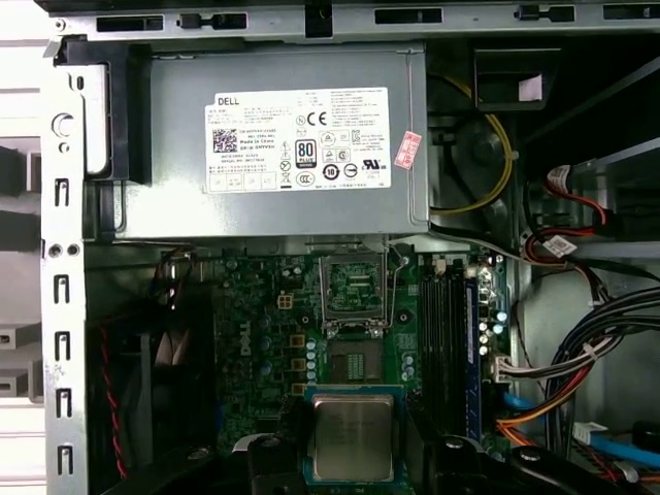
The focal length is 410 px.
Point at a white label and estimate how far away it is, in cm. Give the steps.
Location: (277, 139)
Edge pixels: (205, 143), (388, 137)
Span in pixels = sqrt((388 - 205)^2 + (143 - 137)^2) = 183 px
Real span ≈ 7.8 cm
Distance = focal length * real span / span in pixels = 410 * 7.8 / 183 = 17.5 cm
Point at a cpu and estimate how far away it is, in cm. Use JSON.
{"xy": [353, 437], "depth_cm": 14.7}
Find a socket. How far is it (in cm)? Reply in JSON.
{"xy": [357, 363], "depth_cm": 31.1}
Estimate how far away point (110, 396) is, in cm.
16.5
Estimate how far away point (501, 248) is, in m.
0.304
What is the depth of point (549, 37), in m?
0.166
